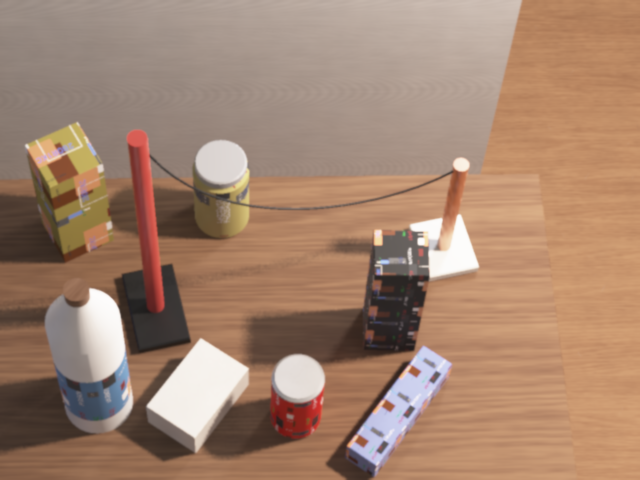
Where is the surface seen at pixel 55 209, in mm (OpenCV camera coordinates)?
(-342, -39, 2024)

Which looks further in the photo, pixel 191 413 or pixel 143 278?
pixel 143 278

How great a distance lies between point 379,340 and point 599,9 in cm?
147.7

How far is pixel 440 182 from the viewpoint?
7.336ft

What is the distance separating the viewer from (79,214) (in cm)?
206.5

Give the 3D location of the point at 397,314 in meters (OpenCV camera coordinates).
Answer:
(0.099, 0.096, 2.007)

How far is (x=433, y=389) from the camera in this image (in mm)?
2029

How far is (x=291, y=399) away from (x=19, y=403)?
1.229ft

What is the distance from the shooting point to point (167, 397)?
6.550 ft

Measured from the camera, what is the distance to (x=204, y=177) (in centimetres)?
205.6

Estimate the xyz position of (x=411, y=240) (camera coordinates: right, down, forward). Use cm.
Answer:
(11.4, 0.1, 194.2)

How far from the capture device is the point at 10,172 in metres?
2.796

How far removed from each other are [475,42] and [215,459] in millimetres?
872

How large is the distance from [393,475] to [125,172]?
100.9cm

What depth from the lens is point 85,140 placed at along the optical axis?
2014 mm

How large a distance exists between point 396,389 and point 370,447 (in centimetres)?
8.8

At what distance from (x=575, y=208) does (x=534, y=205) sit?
33.82 inches

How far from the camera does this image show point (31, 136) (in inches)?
106.30

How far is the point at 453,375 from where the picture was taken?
6.837 feet
